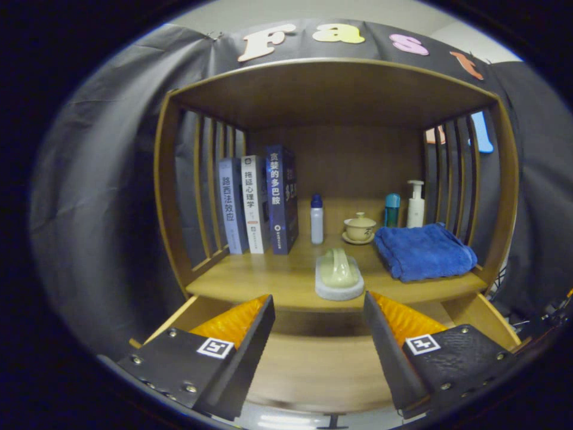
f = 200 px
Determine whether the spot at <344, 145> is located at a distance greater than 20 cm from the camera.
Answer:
yep
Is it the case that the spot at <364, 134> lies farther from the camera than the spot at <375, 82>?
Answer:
yep
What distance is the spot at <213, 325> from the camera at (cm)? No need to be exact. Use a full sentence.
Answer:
The image puts the spot at <213, 325> at a depth of 9 cm.
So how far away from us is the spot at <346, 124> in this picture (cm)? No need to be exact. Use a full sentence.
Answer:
The spot at <346, 124> lies at roughly 49 cm from the camera.
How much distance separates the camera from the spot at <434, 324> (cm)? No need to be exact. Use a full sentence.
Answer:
From the viewpoint of this photo, the spot at <434, 324> is 7 cm away.
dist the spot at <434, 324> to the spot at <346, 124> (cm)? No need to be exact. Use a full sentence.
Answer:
Taking depth into account, the spot at <434, 324> and the spot at <346, 124> are 57 cm apart.
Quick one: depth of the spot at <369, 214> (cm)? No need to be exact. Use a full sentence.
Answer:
Seen from the camera, the spot at <369, 214> lies at a depth of 53 cm.
